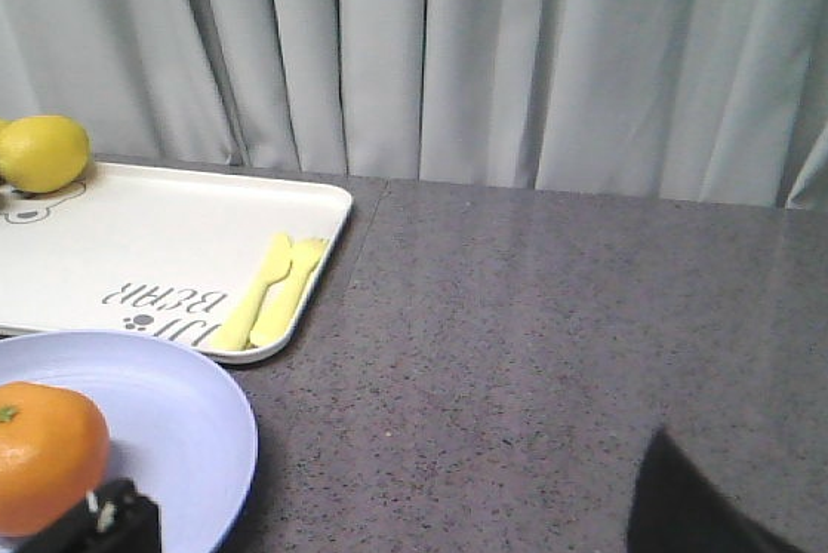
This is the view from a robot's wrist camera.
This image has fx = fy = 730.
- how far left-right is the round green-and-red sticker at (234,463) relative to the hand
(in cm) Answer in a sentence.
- I can't see the round green-and-red sticker here.
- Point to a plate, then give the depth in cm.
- (188,417), 41.2 centimetres
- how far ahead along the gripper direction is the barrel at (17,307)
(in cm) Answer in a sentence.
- I can't tell, because I don't see any barrel.
